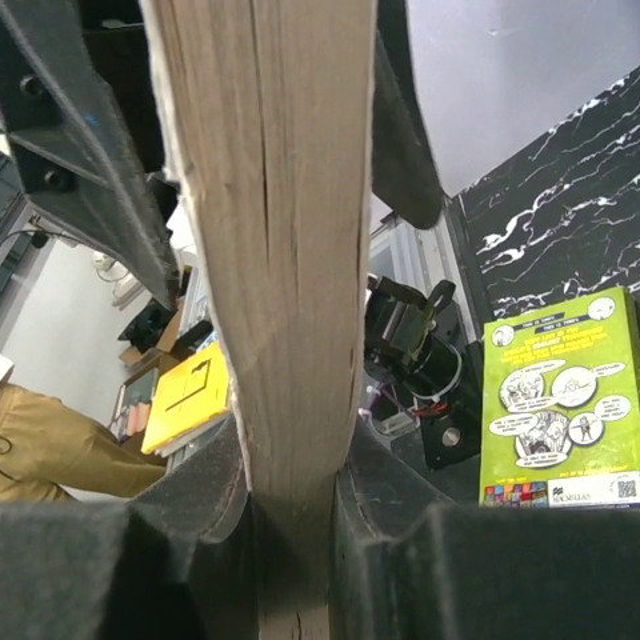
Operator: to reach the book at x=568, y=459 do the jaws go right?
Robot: Yep
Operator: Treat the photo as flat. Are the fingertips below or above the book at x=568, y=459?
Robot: Above
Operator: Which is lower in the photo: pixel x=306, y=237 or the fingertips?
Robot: The fingertips
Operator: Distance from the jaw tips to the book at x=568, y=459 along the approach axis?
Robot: 124 mm
